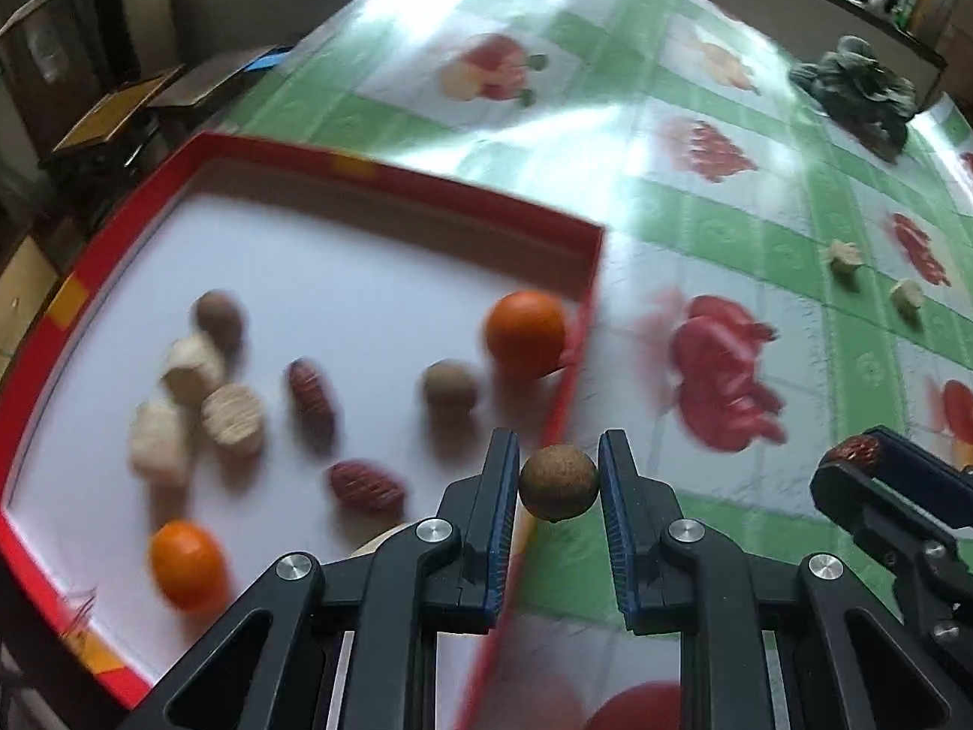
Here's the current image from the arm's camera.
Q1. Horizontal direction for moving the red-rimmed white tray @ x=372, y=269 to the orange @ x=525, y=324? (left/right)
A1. right

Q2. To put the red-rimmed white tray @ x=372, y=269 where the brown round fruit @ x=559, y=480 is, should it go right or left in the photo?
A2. right

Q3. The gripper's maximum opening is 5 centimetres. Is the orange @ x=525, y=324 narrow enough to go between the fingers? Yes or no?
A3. yes

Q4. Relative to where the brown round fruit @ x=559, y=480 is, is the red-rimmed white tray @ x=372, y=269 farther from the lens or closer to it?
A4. farther

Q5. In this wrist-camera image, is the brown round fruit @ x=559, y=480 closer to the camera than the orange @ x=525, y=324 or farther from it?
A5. closer

